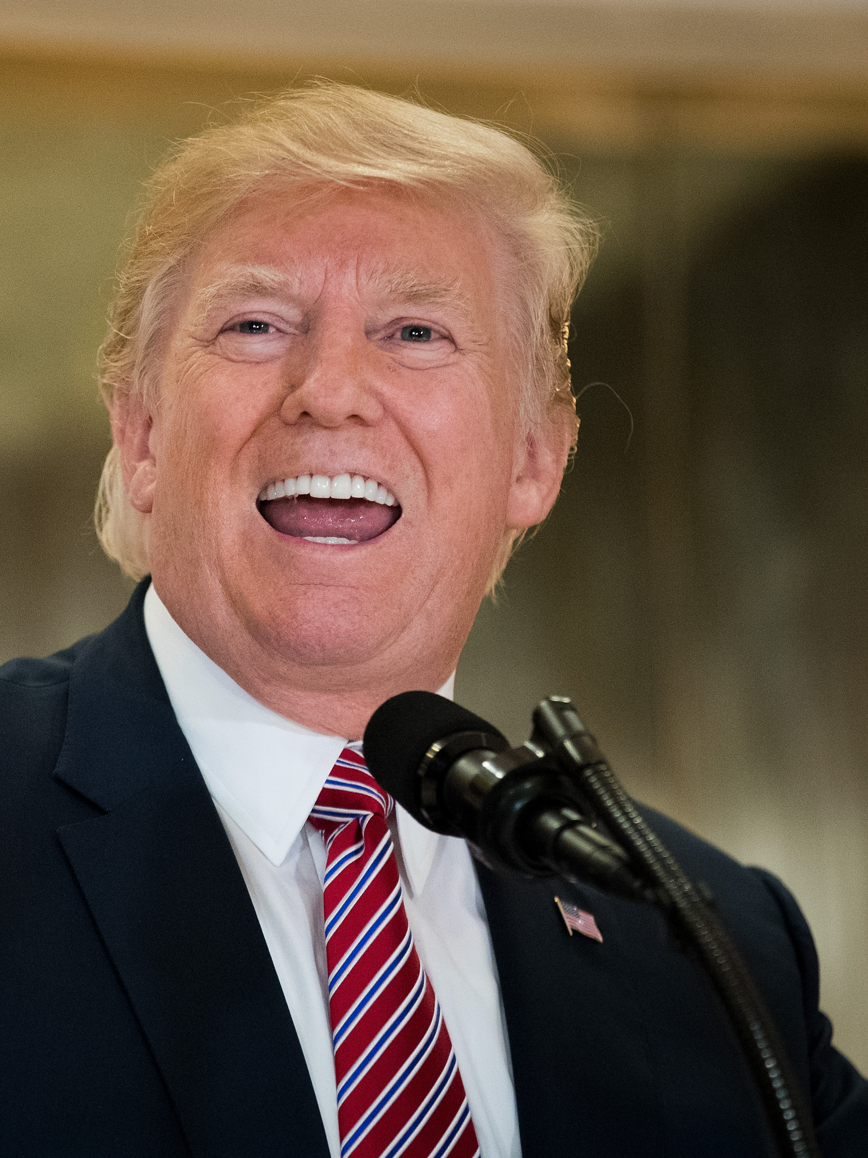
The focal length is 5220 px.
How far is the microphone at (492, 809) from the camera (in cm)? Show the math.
Edge pixels: (364, 733), (655, 887)
True span across the line of sight ≈ 11.4 cm
Span in the image = sqrt((655 - 364)^2 + (887 - 733)^2) = 329 px
Depth = focal length * true span / span in the image = 5220 * 11.4 / 329 = 180.9 cm
